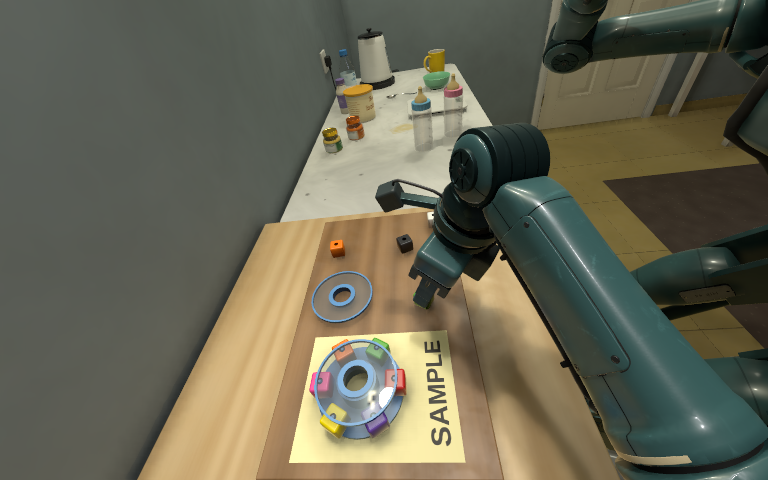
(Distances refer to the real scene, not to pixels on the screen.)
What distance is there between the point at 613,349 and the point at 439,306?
0.290 meters

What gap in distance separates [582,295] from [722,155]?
2662mm

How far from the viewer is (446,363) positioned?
38.0 centimetres

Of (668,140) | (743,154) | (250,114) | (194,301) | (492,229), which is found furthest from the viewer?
(668,140)

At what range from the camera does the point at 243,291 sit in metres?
0.540

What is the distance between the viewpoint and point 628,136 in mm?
2177

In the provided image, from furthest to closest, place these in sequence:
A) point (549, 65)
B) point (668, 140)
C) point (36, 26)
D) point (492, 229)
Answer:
point (668, 140) > point (549, 65) > point (36, 26) > point (492, 229)

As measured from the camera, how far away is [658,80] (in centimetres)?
216.3

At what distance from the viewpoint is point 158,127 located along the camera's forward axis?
0.434m

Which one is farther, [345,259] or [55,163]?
[345,259]

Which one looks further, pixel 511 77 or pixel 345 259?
pixel 511 77

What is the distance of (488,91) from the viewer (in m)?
2.258

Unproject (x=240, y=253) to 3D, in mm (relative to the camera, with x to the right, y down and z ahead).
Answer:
(-290, 27, 602)

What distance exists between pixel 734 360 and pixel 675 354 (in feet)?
1.834

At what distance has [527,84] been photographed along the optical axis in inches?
87.33

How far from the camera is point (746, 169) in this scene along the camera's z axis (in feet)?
5.626

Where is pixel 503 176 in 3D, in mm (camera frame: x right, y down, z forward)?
(86, -46, 214)

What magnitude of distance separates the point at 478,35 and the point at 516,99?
0.557 meters

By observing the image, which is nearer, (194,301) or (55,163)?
(55,163)

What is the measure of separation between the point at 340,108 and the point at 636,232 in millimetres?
1570

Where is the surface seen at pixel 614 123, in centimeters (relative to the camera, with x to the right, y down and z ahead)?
(181.9, -92.0, 234.7)

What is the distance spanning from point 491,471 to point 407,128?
3.250 feet

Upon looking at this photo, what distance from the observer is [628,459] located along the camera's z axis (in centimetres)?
15.5
